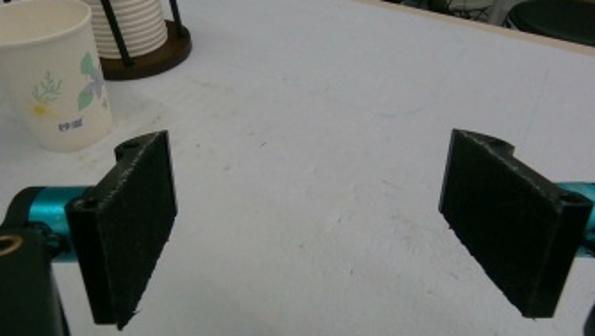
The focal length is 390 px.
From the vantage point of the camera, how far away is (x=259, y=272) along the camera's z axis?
19.1cm

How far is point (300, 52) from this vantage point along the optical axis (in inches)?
14.51

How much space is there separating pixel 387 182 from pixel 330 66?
0.148 meters

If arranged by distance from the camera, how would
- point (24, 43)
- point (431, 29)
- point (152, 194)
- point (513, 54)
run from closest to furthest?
point (152, 194), point (24, 43), point (513, 54), point (431, 29)

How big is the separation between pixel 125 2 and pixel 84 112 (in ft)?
0.373

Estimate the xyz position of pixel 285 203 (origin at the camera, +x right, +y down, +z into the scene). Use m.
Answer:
(-0.007, 0.021, 0.226)

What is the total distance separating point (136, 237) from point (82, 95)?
19.4 cm

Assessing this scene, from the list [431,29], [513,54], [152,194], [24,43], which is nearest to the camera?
[152,194]

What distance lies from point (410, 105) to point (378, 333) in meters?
0.187

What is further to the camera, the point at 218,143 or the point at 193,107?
the point at 193,107

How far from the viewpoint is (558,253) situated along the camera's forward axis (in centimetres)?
7.5

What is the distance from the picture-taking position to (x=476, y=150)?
0.097m

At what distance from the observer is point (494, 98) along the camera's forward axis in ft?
1.032

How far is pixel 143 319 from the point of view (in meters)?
0.171

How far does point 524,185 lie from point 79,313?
0.184m

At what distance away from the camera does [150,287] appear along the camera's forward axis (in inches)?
7.22

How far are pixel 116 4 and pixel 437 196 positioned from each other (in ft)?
0.915

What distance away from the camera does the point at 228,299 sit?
0.591 feet

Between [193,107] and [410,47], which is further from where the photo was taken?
[410,47]

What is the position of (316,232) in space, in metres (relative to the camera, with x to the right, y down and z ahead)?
(0.010, 0.035, 0.211)

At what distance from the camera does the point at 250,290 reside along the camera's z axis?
0.603 ft

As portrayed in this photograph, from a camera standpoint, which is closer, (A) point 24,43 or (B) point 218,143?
(A) point 24,43

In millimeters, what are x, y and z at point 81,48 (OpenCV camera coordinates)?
(-129, -71, 225)
